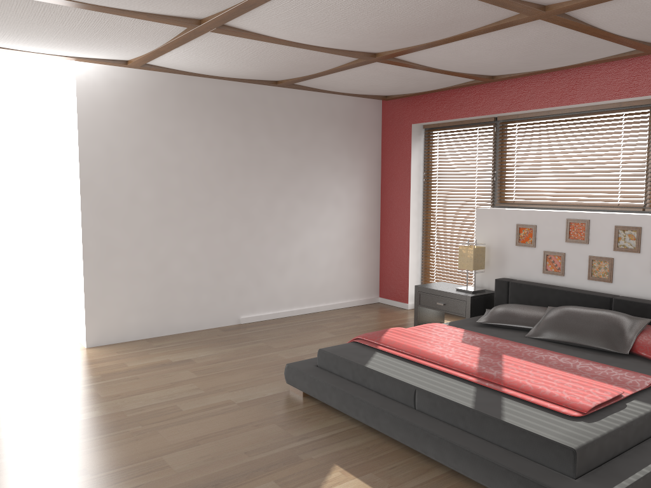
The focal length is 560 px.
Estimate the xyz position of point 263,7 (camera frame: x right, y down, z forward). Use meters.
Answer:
(-0.34, -1.28, 3.05)

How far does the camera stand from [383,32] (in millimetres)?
3359

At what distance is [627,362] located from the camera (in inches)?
139

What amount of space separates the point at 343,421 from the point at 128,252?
8.81 feet

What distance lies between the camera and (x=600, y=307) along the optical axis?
173 inches

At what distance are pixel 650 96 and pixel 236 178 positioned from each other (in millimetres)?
3637

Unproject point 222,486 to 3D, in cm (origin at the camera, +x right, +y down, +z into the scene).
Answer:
(-48, 114, 264)

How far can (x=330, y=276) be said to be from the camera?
641cm

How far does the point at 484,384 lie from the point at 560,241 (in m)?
2.23

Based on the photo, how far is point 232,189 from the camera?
559 cm

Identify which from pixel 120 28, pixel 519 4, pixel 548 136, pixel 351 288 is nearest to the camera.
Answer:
pixel 519 4

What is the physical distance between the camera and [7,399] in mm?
3692

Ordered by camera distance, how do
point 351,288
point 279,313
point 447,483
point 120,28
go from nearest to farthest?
point 447,483 < point 120,28 < point 279,313 < point 351,288

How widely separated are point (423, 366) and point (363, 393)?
1.34 ft

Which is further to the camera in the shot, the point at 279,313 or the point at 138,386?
the point at 279,313

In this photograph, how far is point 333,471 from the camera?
9.14 ft

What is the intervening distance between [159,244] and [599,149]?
13.1ft

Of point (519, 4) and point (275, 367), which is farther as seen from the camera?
point (275, 367)

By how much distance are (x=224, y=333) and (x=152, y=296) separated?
75 cm

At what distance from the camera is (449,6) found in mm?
2989

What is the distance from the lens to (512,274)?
5.23 m

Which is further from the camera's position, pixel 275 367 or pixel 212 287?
pixel 212 287

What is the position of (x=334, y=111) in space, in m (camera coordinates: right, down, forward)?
(0.10, -1.47, 6.25)
